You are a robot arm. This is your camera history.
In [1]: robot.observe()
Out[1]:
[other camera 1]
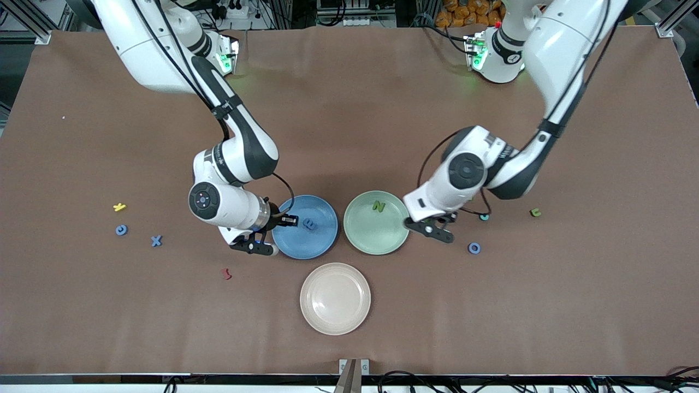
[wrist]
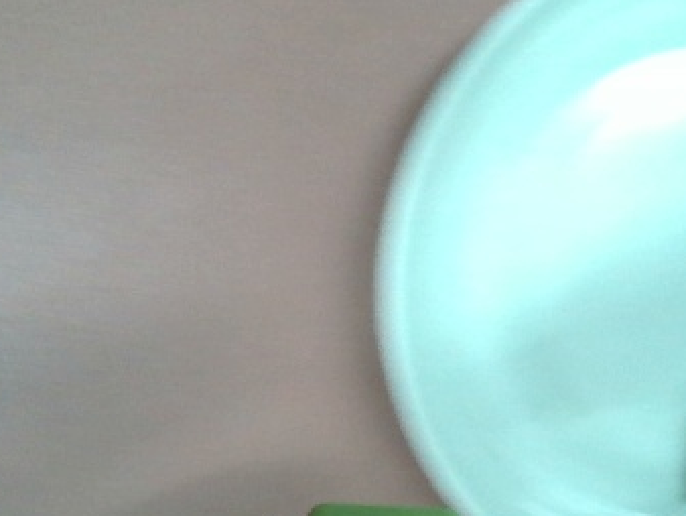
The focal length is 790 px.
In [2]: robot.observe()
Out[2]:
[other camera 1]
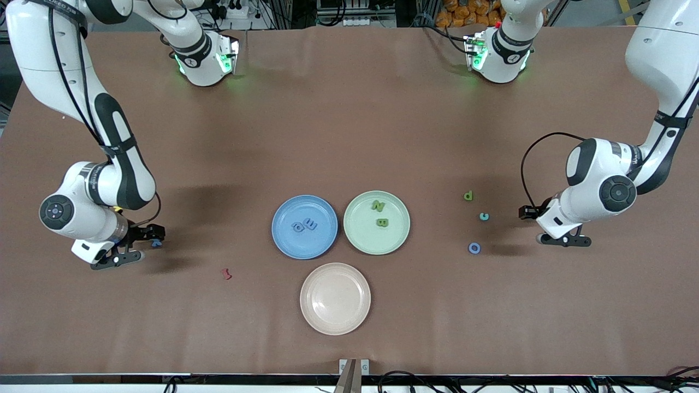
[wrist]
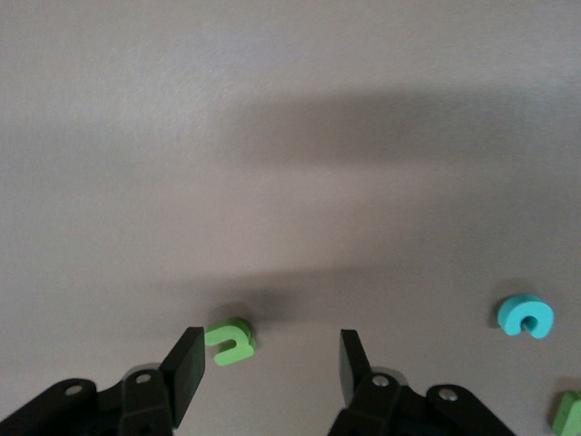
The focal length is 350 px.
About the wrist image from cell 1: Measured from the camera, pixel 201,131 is 9.2 inches away.
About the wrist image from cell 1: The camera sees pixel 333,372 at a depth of 9.5 inches.
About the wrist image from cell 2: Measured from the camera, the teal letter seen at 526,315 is 7.2 inches away.
